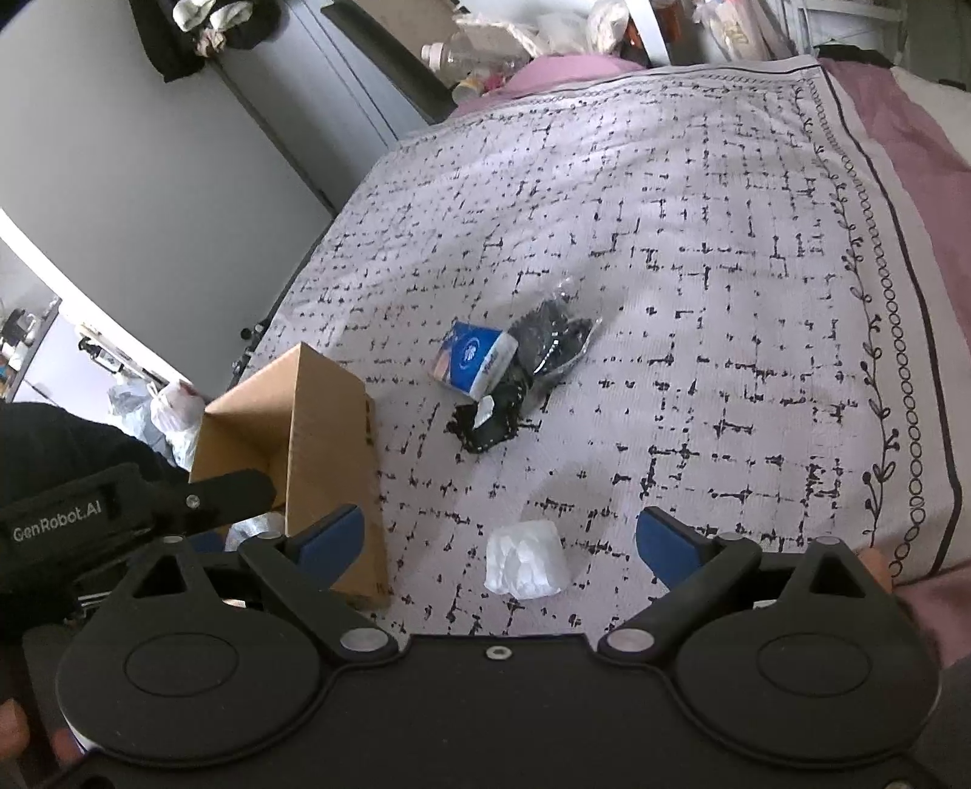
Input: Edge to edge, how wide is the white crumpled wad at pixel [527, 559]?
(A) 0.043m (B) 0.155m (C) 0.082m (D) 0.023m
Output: (A) 0.043m
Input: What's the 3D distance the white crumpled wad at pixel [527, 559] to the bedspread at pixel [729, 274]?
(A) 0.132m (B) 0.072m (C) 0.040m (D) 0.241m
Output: (D) 0.241m
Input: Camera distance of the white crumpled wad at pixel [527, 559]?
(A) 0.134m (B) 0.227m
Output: (B) 0.227m
